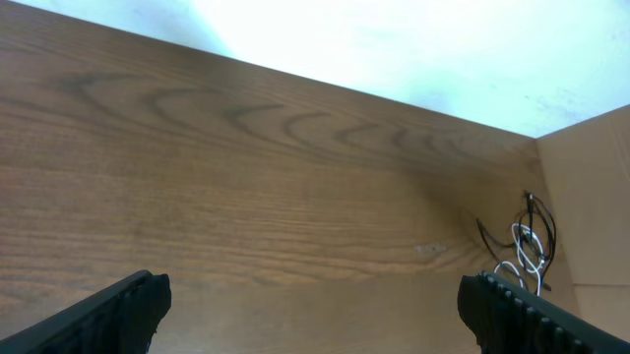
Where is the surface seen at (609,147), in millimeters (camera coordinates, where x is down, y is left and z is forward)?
(-75, -723, 782)

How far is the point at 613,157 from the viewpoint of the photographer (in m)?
0.775

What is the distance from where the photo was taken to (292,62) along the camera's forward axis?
542 millimetres

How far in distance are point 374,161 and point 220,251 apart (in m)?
0.325

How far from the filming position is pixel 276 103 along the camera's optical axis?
53.8cm

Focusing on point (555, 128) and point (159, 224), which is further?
point (555, 128)

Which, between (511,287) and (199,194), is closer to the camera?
(511,287)

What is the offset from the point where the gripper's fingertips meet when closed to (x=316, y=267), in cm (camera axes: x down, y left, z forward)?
(10.5, 0.1, 39.6)

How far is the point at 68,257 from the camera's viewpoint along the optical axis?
0.351 metres

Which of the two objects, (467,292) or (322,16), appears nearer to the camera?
(467,292)

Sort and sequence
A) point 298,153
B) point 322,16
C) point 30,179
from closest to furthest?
point 30,179 → point 322,16 → point 298,153

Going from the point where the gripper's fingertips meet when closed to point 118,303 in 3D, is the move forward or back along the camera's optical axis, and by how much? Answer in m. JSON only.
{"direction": "back", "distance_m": 0.023}

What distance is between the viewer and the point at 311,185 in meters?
0.527

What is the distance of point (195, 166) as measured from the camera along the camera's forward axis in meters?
0.445

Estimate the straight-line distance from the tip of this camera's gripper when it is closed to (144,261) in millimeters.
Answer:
364

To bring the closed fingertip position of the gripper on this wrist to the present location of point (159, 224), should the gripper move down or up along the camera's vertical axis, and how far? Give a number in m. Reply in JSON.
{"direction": "down", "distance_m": 0.026}

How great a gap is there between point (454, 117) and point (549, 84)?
0.642 feet

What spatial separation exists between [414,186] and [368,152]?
0.123m

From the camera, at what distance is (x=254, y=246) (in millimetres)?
454

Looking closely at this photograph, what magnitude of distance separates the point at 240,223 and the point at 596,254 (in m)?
0.890

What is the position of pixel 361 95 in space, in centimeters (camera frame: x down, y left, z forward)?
(-16.3, -8.9, 64.0)

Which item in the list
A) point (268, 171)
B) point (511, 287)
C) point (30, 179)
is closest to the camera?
point (511, 287)

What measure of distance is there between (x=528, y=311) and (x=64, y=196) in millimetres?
448

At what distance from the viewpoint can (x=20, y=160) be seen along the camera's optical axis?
354 mm

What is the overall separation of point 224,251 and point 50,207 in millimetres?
202

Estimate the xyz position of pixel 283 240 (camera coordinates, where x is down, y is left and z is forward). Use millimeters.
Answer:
(94, 51, 477)

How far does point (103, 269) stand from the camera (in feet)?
1.192
